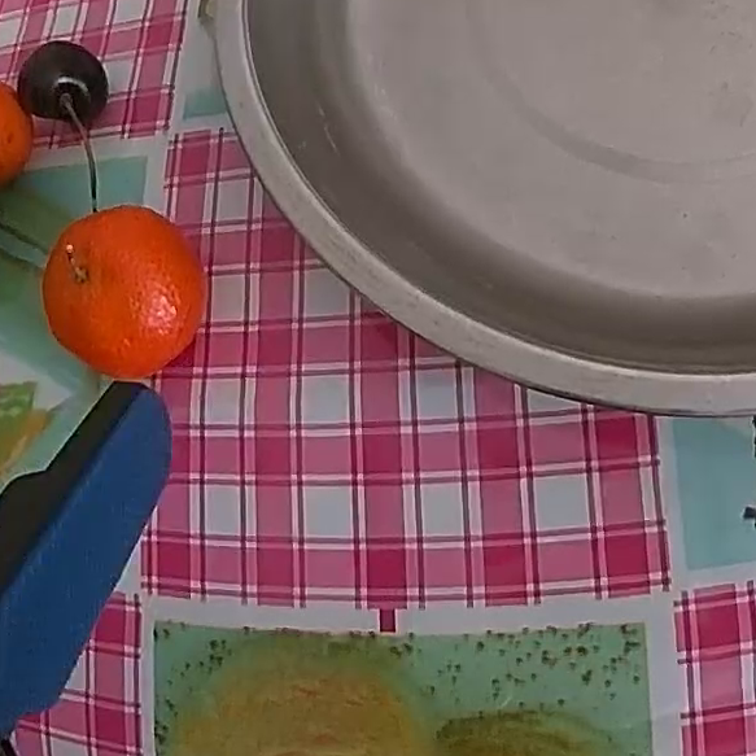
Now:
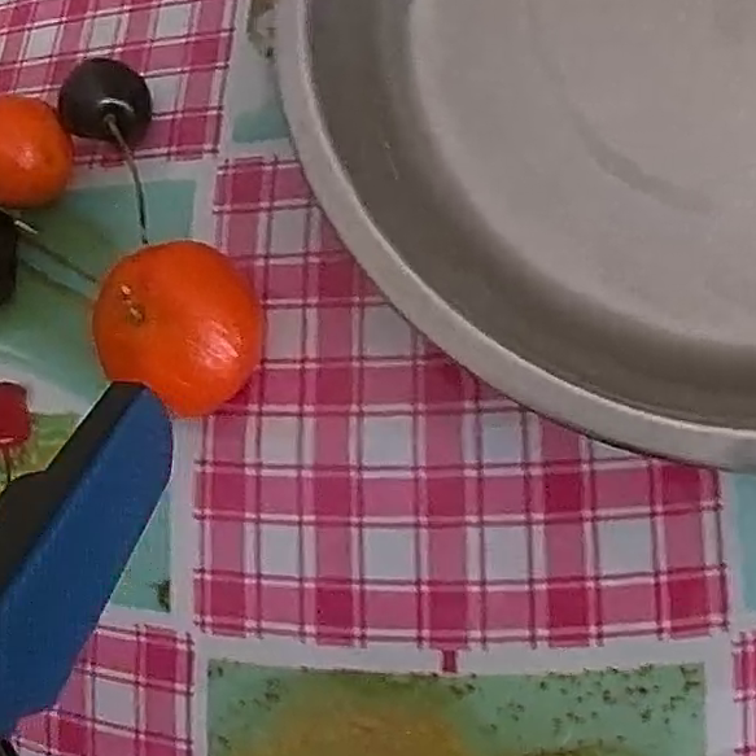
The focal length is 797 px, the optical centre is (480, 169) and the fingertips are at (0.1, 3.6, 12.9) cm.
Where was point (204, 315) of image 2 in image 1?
[146, 275]
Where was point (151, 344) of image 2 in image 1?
[95, 304]
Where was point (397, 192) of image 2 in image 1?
[335, 162]
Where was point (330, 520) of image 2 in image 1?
[271, 479]
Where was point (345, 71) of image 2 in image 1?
[284, 49]
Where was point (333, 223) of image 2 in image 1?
[272, 192]
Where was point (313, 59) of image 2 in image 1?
[251, 37]
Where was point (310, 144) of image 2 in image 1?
[248, 118]
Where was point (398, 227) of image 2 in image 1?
[336, 195]
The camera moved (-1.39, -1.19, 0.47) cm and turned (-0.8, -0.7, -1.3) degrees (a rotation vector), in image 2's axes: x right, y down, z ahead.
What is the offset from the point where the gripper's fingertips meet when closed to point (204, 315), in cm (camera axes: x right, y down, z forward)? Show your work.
Match in image 1: (146, 275)
Lens distortion: large, but it has little effect on this depth
Without the rotation = (146, 275) rotated by (0.8, 0.7, 1.3) degrees = (156, 256)
Parallax in y = 256 − 315 = -59 px
Pixels from centre = 256 − 169 = 87 px
Depth = (focal length × move down − pixels from centre × move ahead) ÷ parallax = (797 × (-1.19) − 87 × 0.47) ÷ (-59) = (-948.43 − 40.89) ÷ (-59) = -989.32 ÷ (-59) = 16.8 cm
Right of the camera ≈ -6.1 cm
Down from the camera ≈ 3.3 cm
From the fingertips = (right, down, depth) − fingertips = (-6.1, 3.3, 16.8) − (0.1, 3.6, 12.9) = (-6.2, -0.3, 3.9) cm
Between the fingers? no
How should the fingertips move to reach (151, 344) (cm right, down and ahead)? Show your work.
Match in image 1: (95, 304)
Lens distortion: large, but it has little effect on this depth
Without the rotation = (95, 304) rotated by (0.8, 0.7, 1.3) degrees = (105, 283)
Parallax in y = 283 − 344 = -61 px
Pixels from centre = 283 − 169 = 114 px
Depth = (focal length × move down − pixels from centre × move ahead) ÷ parallax = (797 × (-1.19) − 114 × 0.47) ÷ (-61) = (-948.43 − 53.58) ÷ (-61) = -1002.01 ÷ (-61) = 16.4 cm
Right of the camera ≈ -7.3 cm
Down from the camera ≈ 3.9 cm
From the fingertips = (right, down, depth) − fingertips = (-7.3, 3.9, 16.4) − (0.1, 3.6, 12.9) = (-7.4, 0.3, 3.5) cm
Between the fingers? no
